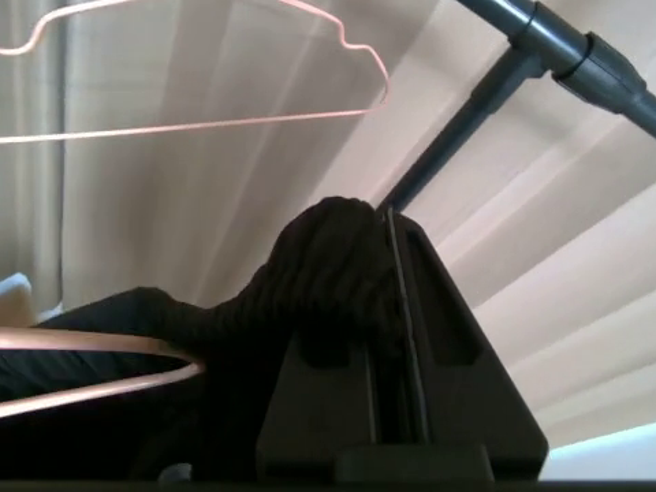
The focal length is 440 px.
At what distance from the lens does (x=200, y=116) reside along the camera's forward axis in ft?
2.245

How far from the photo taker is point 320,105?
0.632 metres

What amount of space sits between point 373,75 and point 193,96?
0.271 metres

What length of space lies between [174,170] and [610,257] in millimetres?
750

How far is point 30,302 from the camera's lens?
1178 millimetres

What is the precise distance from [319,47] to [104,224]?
617 mm

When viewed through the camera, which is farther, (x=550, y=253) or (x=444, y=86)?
(x=550, y=253)

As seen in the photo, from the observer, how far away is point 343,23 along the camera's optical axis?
542 millimetres

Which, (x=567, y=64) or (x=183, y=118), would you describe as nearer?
(x=567, y=64)

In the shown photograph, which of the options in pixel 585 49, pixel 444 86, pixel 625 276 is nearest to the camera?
pixel 585 49

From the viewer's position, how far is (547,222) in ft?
2.254

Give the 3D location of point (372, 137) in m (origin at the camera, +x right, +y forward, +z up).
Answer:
(0.065, 0.642, 0.158)

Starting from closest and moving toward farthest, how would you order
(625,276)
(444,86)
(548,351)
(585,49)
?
(585,49)
(444,86)
(625,276)
(548,351)

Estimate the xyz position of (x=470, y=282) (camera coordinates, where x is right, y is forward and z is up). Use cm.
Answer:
(27.3, 83.5, -6.9)

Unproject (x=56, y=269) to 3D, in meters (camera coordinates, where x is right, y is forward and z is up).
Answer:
(-0.629, 1.039, -0.055)

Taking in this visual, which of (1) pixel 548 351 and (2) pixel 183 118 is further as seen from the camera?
(1) pixel 548 351

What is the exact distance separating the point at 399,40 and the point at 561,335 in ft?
2.264

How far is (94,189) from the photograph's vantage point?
838 millimetres

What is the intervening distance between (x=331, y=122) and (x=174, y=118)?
0.833 ft

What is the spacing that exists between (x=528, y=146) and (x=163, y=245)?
745 millimetres

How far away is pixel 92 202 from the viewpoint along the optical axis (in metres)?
0.869

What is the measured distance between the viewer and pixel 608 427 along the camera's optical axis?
1.144 metres

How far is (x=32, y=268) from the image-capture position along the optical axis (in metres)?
1.071
